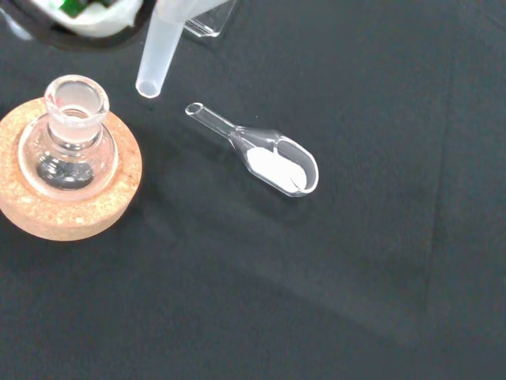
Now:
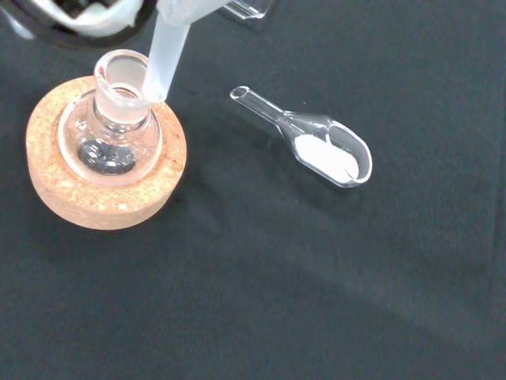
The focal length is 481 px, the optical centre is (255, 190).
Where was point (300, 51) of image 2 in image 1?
[253, 68]
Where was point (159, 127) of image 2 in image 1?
[114, 144]
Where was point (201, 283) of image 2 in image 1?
[156, 289]
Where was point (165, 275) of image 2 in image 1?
[122, 283]
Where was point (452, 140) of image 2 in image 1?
[395, 151]
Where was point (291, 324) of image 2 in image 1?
[241, 326]
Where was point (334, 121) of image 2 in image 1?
[282, 136]
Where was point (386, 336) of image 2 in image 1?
[329, 333]
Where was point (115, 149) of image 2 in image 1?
[73, 165]
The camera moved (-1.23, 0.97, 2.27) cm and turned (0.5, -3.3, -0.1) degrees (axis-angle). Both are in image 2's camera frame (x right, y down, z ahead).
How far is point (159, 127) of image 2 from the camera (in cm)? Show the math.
Match in image 1: (114, 144)
Lens distortion: small
Corrected for the turn = (114, 144) rotated by (-0.5, 3.3, 0.1) degrees = (144, 149)
Parallax in y = 149 − 127 = 22 px
Pixels from centre = 149 − 190 = -41 px
Depth = (focal length × move down − pixels from centre × move ahead) ÷ parallax = (481 × 0.97 − (-41) × 2.27) ÷ 22 = (466.57 − (-93.07)) ÷ 22 = 559.64 ÷ 22 = 25.4 cm
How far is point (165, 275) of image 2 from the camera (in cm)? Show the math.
Match in image 1: (122, 283)
Lens distortion: small
Corrected for the turn = (122, 283) rotated by (-0.5, 3.3, 0.1) degrees = (151, 286)
Parallax in x = 151 − 165 = -14 px
Pixels from centre = 151 − 255 = -104 px
Depth = (focal length × move right − pixels from centre × move ahead) ÷ parallax = (481 × (-1.23) − (-104) × 2.27) ÷ (-14) = (-591.63 − (-236.08)) ÷ (-14) = -355.55 ÷ (-14) = 25.4 cm
